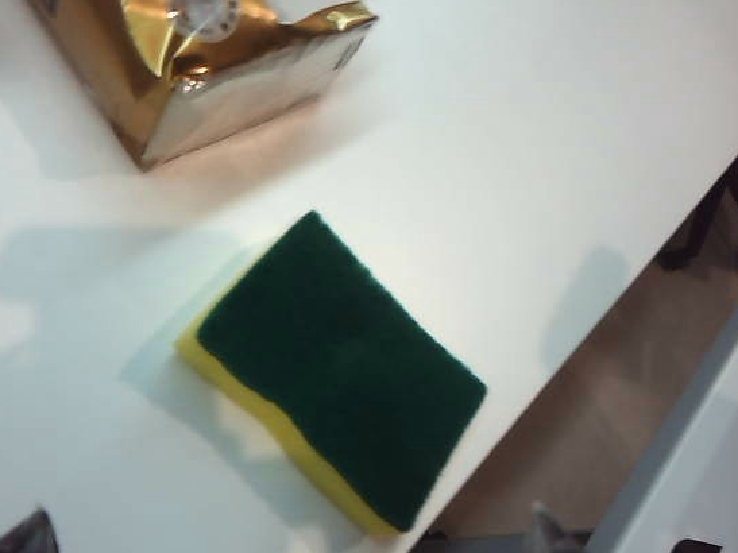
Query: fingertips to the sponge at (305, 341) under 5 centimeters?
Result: No.
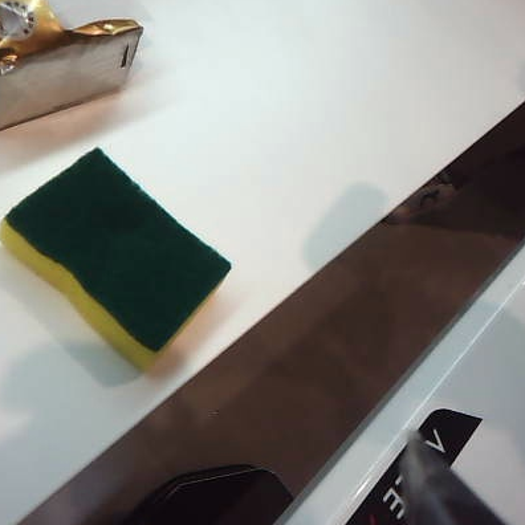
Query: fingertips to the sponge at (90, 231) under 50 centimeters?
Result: Yes.
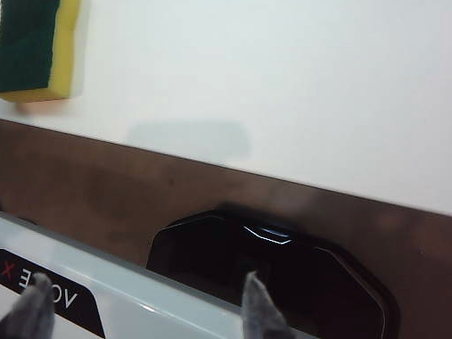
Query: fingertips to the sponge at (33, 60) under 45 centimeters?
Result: Yes.
